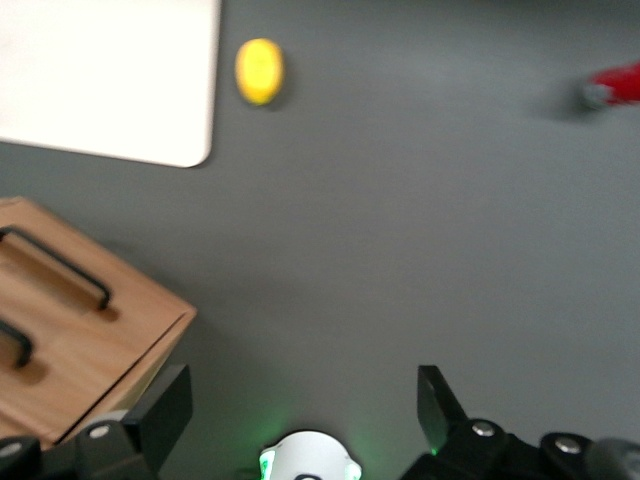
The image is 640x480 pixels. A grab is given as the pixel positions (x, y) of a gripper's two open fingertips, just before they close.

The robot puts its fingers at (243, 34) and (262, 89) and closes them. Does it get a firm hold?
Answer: No

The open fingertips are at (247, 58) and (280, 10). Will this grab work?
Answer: No

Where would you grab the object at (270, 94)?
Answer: [[236, 73], [290, 75]]

